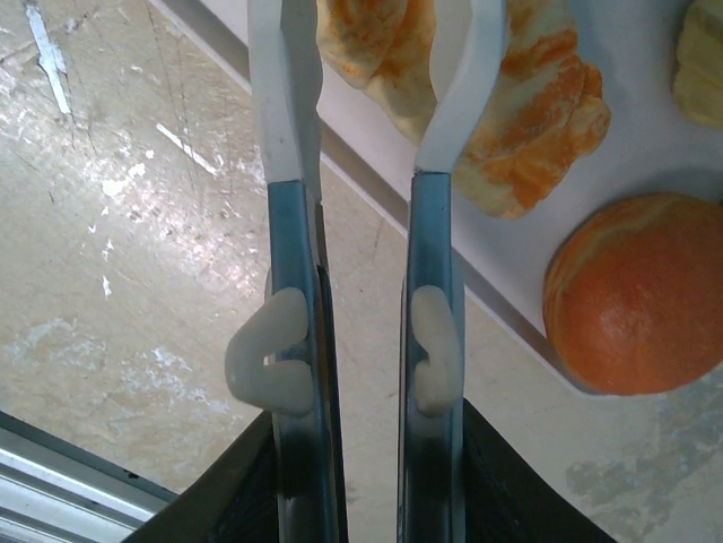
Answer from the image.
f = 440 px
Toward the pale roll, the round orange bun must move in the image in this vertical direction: up.
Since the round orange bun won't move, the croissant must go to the right in the image to meet it.
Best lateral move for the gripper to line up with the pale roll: right.
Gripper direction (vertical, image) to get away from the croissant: down.
